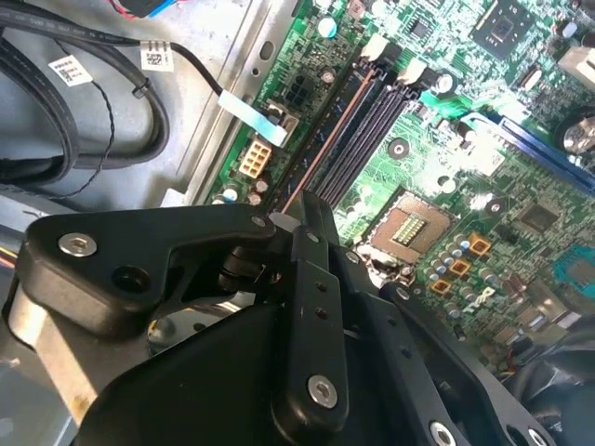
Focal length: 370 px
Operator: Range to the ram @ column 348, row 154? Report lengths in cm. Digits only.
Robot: 19.6
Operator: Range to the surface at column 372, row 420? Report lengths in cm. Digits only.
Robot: 6.8
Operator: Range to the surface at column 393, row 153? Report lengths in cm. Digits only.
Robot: 20.2
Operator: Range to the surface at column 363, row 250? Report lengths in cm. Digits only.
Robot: 23.3
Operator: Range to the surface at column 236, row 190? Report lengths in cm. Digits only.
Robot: 20.5
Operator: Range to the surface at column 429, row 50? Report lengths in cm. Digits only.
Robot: 17.6
